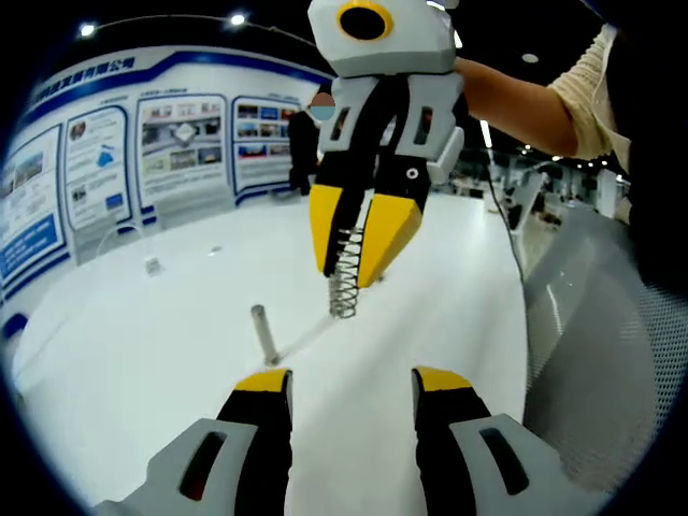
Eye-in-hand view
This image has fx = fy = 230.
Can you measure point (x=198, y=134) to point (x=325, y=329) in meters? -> roughly 2.259 m
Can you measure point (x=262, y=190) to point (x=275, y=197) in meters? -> roughly 1.430 m
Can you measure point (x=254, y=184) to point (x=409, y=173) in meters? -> roughly 2.474 m
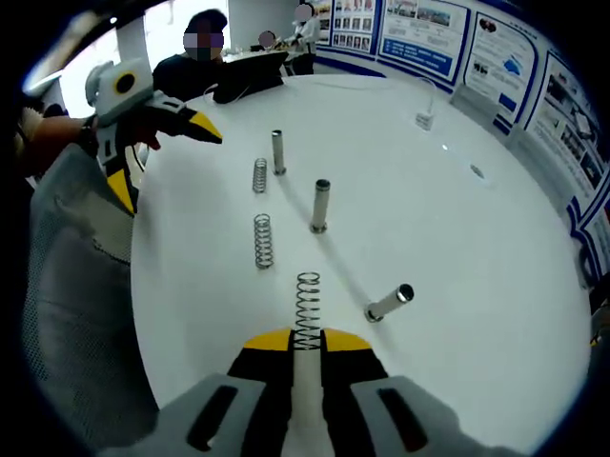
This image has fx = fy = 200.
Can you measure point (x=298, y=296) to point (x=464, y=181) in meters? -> roughly 0.338 m
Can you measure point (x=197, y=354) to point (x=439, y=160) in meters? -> roughly 0.441 m
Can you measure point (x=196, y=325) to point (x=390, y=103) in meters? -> roughly 0.645 m
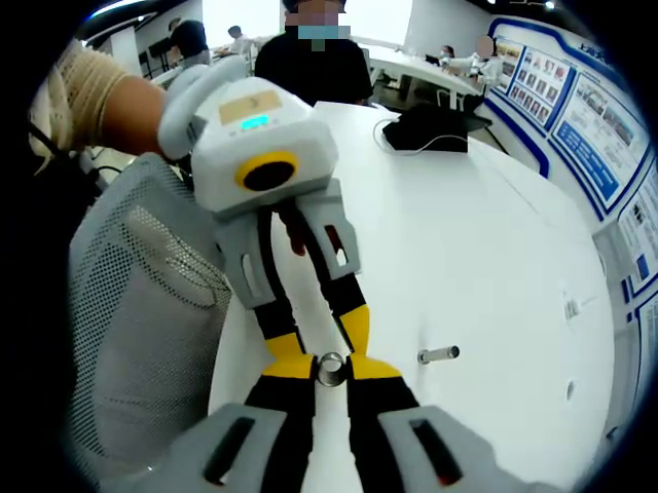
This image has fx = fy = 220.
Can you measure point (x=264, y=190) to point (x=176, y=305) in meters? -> roughly 0.227 m
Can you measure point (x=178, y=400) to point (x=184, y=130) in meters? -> roughly 0.264 m
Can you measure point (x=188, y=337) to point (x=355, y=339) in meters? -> roughly 0.221 m
